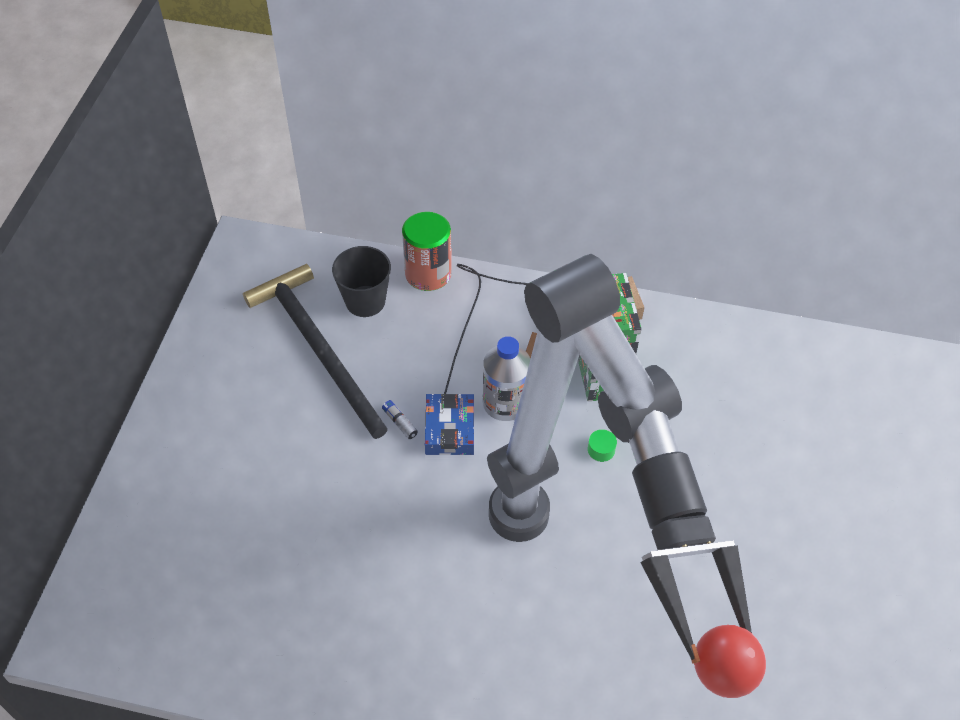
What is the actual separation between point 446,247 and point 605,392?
573 mm

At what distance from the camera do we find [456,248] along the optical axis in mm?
2346

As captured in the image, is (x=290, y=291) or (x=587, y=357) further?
(x=290, y=291)

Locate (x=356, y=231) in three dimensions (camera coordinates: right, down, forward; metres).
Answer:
(-0.258, -0.268, 2.373)

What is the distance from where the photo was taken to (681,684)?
4.683 feet

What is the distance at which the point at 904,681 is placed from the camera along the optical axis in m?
1.432

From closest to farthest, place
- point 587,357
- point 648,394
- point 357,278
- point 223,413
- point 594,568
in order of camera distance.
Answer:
point 587,357, point 648,394, point 594,568, point 223,413, point 357,278

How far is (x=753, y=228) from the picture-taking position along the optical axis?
211.4 cm

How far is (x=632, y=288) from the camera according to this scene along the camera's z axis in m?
1.755

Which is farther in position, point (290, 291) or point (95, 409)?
point (290, 291)

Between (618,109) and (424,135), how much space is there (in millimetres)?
373

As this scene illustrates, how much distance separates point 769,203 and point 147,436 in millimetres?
1155

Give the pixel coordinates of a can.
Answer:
[427,251]

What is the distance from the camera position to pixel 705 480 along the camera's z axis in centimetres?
159.7

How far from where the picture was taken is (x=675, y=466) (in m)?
1.200

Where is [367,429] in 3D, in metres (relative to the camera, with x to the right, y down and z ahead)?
(-0.161, 0.099, 1.624)

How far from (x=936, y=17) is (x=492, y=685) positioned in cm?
115.6

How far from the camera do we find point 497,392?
5.231 ft
